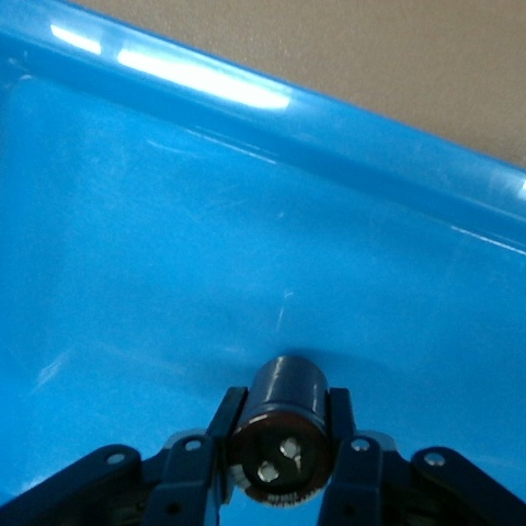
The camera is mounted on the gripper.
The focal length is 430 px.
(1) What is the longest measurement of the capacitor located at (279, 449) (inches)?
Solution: Around 2.1 inches long.
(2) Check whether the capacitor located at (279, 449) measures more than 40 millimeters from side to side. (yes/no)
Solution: no
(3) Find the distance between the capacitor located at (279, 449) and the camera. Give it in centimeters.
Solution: 13.1 centimeters or so.
